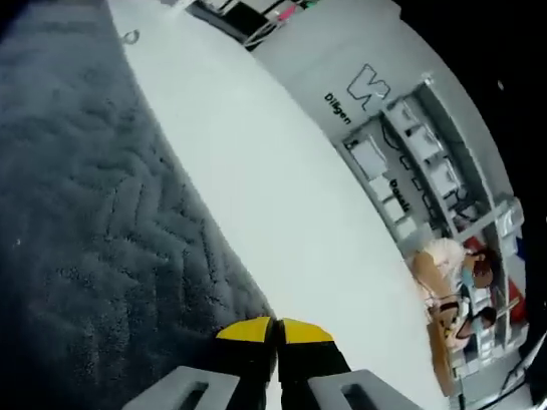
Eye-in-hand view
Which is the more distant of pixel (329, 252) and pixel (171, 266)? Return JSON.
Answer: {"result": "pixel (329, 252)"}
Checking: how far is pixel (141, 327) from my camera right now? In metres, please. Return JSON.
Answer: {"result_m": 0.065}
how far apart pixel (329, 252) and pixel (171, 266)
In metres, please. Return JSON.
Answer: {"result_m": 0.198}
